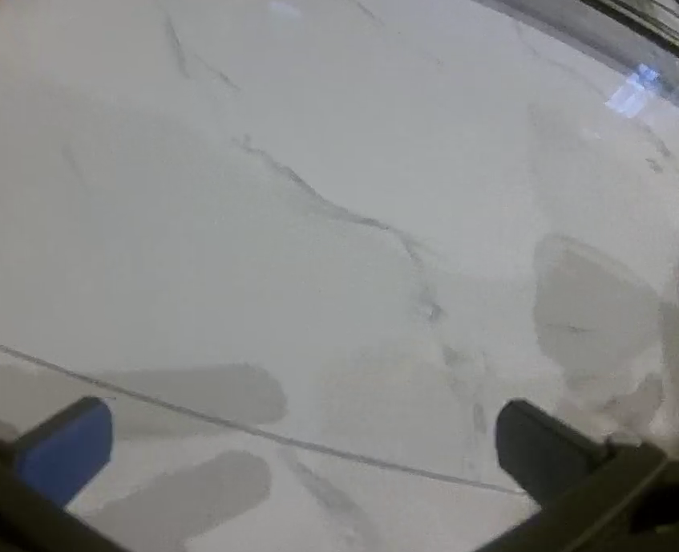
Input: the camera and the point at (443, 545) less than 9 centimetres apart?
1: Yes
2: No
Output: 2
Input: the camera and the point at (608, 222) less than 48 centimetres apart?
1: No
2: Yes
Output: 2
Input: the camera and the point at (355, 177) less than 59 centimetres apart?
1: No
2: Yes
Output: 2
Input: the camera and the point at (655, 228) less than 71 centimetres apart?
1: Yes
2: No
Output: 1
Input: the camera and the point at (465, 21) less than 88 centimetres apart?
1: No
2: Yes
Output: 2
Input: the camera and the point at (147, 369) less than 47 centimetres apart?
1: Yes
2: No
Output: 1
